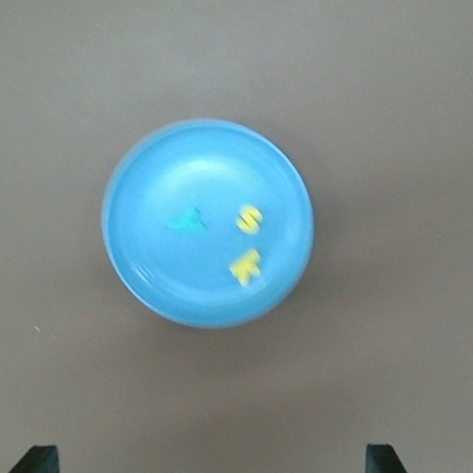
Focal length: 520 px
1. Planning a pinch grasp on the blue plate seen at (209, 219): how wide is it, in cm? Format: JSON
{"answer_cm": 19.5}
